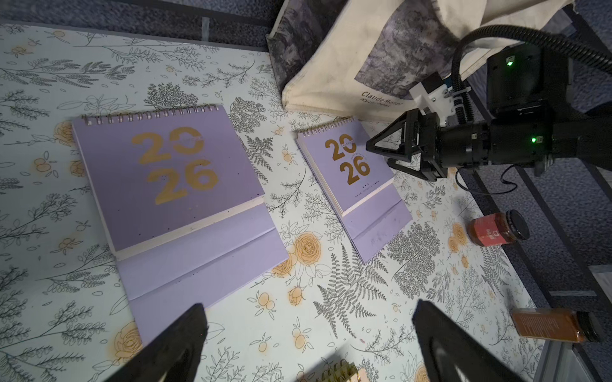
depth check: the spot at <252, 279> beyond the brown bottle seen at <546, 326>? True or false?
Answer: False
